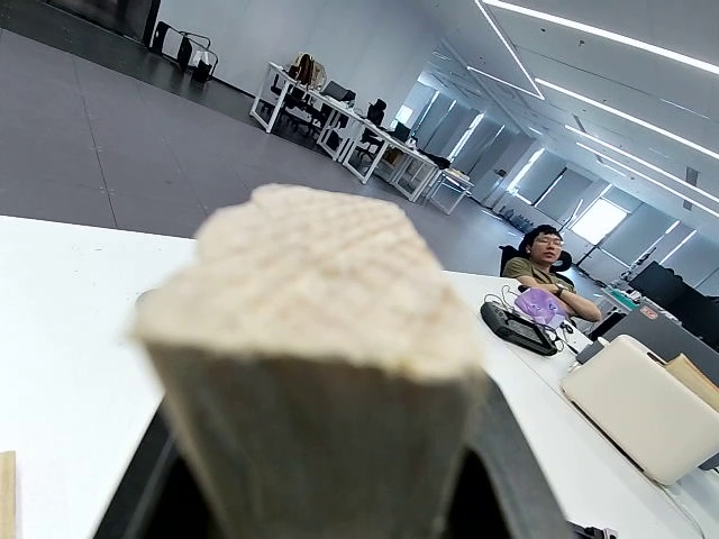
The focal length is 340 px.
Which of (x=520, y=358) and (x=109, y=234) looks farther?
(x=520, y=358)

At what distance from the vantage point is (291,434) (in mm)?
47

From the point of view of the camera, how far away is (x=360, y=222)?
7.3 centimetres

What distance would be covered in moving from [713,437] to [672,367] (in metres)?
0.14

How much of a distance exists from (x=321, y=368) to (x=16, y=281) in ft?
1.25

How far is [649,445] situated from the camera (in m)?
0.65

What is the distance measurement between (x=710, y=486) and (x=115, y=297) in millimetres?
1218

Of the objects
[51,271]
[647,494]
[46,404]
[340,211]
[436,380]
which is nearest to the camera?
[436,380]

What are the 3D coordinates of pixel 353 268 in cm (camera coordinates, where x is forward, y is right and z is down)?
(6.1, -0.1, -0.3)

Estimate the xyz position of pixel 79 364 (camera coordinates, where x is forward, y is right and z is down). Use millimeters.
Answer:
(268, -218, 64)

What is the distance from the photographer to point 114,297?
333 millimetres

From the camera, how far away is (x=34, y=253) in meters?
0.33

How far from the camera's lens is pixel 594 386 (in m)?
0.72

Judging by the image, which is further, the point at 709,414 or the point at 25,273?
the point at 709,414

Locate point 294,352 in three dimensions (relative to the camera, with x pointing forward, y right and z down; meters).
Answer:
(0.043, -0.008, 0.009)

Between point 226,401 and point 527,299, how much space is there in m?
1.09

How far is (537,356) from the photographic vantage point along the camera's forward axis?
0.86m

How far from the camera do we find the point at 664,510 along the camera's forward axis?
57.2 centimetres

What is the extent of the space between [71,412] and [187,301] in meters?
0.27

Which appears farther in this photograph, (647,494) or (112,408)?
(647,494)

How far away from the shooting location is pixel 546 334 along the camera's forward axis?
934 millimetres

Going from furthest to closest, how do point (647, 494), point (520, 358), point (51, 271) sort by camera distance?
point (520, 358), point (647, 494), point (51, 271)
